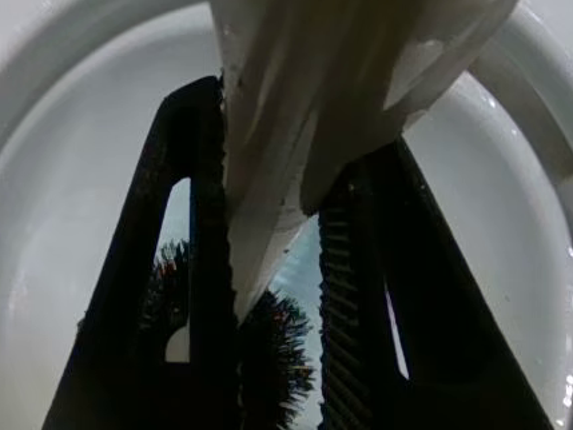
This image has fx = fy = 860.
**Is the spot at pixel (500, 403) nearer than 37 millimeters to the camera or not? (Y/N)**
N

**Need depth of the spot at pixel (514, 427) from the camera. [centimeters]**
8.2 centimeters

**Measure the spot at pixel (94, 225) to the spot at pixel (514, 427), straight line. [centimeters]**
38.2 centimeters

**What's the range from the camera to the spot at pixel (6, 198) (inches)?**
15.4 inches

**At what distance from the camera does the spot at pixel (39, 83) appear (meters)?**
0.364 meters

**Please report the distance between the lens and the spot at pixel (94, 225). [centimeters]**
44.4 centimeters

